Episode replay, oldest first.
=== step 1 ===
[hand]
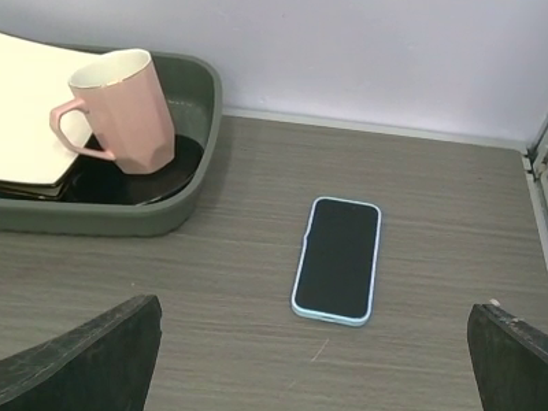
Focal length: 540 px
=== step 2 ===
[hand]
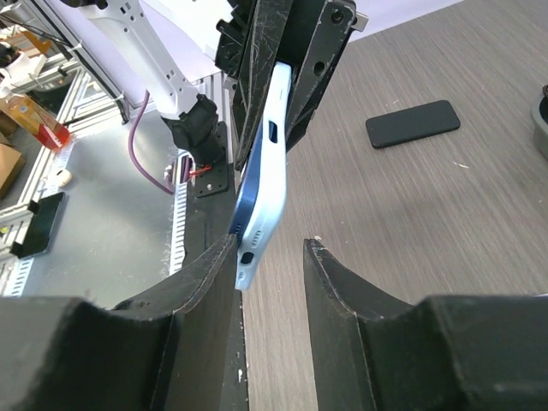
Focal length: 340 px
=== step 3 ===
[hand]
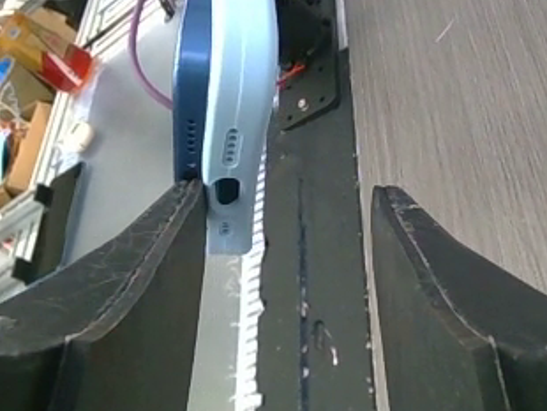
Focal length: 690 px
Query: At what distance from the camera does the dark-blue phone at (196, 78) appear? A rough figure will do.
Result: 15 centimetres
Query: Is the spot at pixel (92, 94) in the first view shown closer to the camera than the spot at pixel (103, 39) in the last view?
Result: yes
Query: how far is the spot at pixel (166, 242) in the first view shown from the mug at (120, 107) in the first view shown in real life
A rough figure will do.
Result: 14 centimetres
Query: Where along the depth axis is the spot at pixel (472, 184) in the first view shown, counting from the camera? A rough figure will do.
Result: 63 centimetres
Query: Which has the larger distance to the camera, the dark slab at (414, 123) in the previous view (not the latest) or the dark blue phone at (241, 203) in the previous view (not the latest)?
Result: the dark slab
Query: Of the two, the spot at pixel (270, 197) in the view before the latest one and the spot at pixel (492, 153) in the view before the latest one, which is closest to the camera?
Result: the spot at pixel (270, 197) in the view before the latest one
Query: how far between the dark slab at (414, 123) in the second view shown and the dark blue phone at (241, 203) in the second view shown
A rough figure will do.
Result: 52 centimetres
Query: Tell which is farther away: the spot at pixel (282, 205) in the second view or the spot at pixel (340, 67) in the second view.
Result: the spot at pixel (340, 67) in the second view
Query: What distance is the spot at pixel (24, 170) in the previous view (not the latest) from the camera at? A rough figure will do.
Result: 247 centimetres
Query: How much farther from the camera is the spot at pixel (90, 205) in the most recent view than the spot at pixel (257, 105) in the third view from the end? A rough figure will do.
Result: 14 centimetres
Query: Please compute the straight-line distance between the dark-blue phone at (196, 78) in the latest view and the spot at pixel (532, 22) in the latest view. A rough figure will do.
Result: 43 centimetres
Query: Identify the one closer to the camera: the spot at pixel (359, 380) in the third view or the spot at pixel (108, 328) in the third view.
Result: the spot at pixel (108, 328) in the third view
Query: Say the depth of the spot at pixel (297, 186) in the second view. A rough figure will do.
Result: 59 centimetres
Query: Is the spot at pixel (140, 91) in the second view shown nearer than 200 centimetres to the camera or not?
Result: yes
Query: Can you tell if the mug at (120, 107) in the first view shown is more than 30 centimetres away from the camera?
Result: yes
